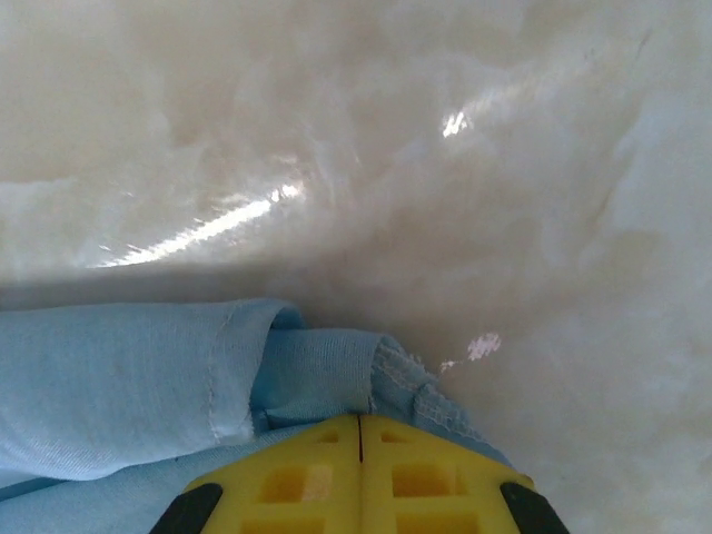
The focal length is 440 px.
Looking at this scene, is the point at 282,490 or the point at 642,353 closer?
the point at 282,490

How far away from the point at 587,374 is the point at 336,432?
0.060 meters

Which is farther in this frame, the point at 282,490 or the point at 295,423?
the point at 295,423

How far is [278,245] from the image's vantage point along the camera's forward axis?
0.298ft

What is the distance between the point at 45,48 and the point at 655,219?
4.82 inches

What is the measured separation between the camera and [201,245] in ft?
0.299

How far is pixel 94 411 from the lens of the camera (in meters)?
0.084

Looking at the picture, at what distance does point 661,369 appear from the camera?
9.8 centimetres

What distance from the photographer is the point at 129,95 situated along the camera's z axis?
8.2 centimetres

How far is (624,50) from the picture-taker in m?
0.079

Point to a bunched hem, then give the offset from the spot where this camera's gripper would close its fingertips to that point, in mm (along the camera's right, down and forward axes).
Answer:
(323, 373), offset (-7, -15, -4)

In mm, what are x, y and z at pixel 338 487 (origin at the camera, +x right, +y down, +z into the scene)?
(-3, 31, 63)

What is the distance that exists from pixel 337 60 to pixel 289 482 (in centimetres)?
7.4

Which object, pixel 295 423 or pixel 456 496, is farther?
pixel 295 423

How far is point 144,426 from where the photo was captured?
3.33 inches

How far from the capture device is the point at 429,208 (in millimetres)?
88

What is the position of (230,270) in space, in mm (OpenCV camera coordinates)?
(-27, 0, 93)

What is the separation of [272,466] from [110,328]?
0.044 meters
